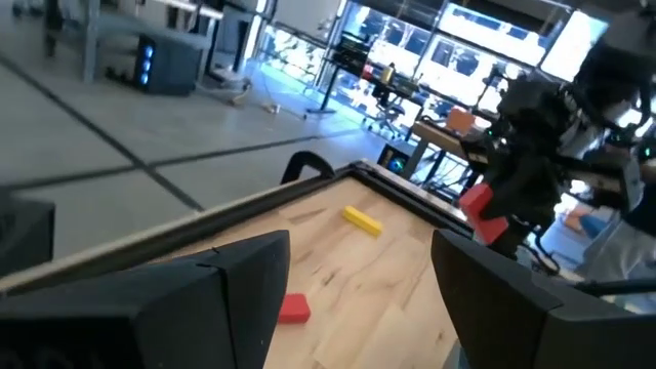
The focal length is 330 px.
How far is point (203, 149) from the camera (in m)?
2.585
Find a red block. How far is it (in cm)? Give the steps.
Location: (294, 311)
Edges: (294, 294), (294, 323)
Apparent size = 323 - 294 = 29 px
True size ≈ 3.0 cm
Distance = focal length · true size / apparent size = 330 · 3.0 / 29 = 34.1 cm
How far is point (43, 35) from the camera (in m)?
3.110
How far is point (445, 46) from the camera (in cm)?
420.8
